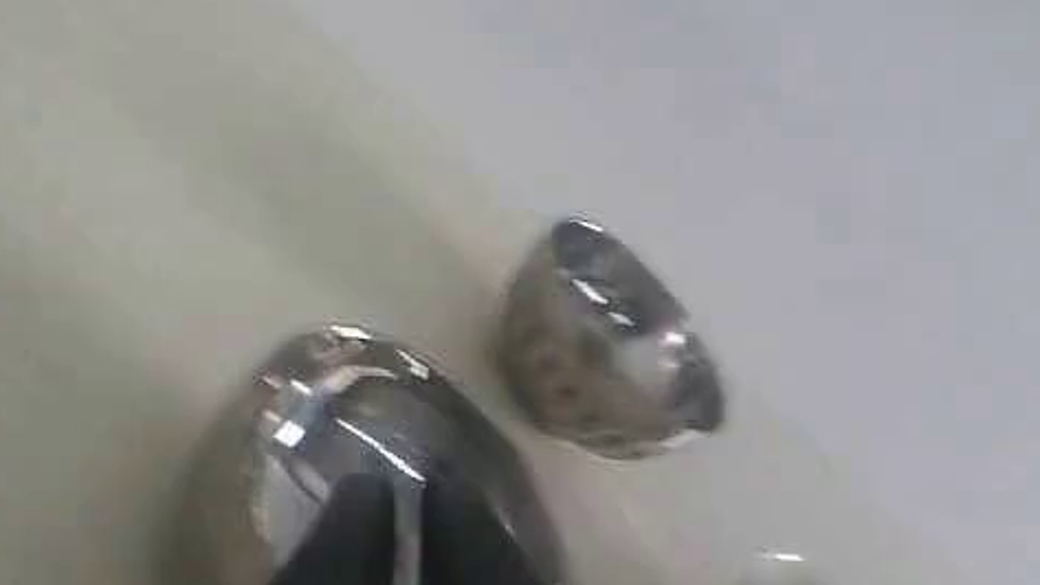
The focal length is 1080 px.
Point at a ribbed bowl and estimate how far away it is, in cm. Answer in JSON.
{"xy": [605, 357], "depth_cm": 51.2}
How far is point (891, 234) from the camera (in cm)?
67.4
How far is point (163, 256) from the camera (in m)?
0.417
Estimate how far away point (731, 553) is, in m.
0.606
